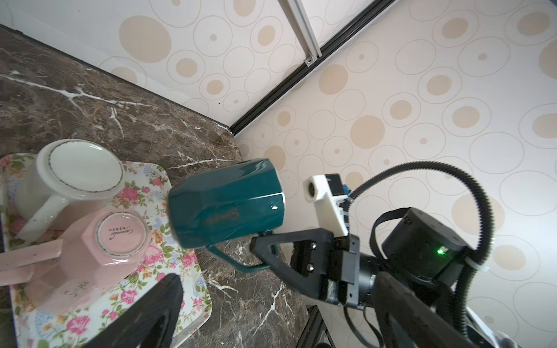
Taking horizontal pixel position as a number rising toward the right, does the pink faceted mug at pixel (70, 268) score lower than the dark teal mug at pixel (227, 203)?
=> Yes
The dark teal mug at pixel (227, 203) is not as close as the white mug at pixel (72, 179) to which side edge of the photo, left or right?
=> Left
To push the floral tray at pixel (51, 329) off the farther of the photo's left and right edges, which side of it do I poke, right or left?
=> Left
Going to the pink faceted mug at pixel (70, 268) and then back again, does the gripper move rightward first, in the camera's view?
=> No
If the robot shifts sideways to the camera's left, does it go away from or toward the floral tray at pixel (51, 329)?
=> Toward
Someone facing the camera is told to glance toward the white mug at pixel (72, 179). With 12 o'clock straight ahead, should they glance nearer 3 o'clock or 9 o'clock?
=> 3 o'clock
